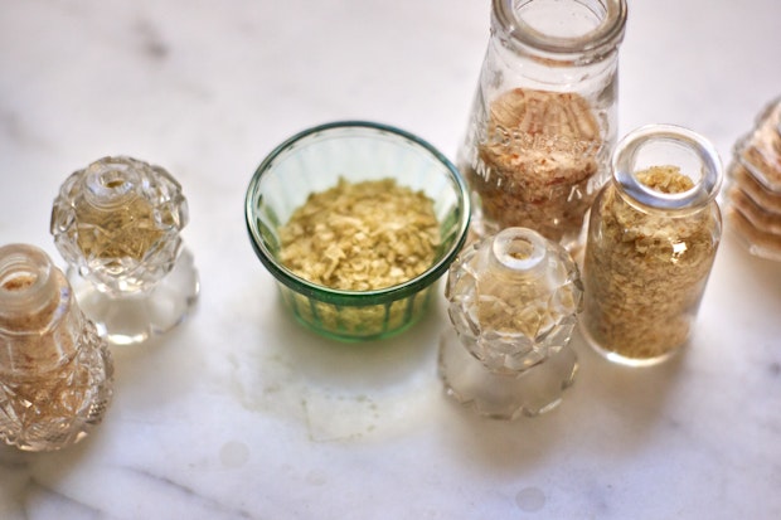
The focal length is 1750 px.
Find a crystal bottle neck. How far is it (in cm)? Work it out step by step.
Pixel: (110, 184)
Opposite edges: (85, 190), (139, 176)
Apparent size = √((139 − 85)² + (190 − 176)²) = 56 px
Real size ≈ 1.9 cm
Depth = focal length × real size / apparent size = 1750 × 1.9 / 56 = 59.4 cm
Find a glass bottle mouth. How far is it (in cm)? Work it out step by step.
Pixel: (668, 155)
Opposite edges: (614, 155), (722, 176)
Apparent size = √((722 − 614)² + (176 − 155)²) = 110 px
Real size ≈ 3.7 cm
Depth = focal length × real size / apparent size = 1750 × 3.7 / 110 = 58.9 cm
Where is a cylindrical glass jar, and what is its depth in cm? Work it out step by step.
Pixel: (651, 246)
Opposite edges: (626, 364), (677, 127)
Apparent size = √((677 − 626)² + (364 − 127)²) = 242 px
Real size ≈ 8.2 cm
Depth = focal length × real size / apparent size = 1750 × 8.2 / 242 = 59.3 cm
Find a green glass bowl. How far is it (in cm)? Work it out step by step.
Pixel: (355, 166)
Opposite edges: (340, 124), (370, 338)
Apparent size = √((370 − 340)² + (338 − 124)²) = 216 px
Real size ≈ 8.0 cm
Depth = focal length × real size / apparent size = 1750 × 8.0 / 216 = 64.8 cm
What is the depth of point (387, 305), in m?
0.62
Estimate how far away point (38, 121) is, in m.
0.68
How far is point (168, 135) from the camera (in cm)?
68.4
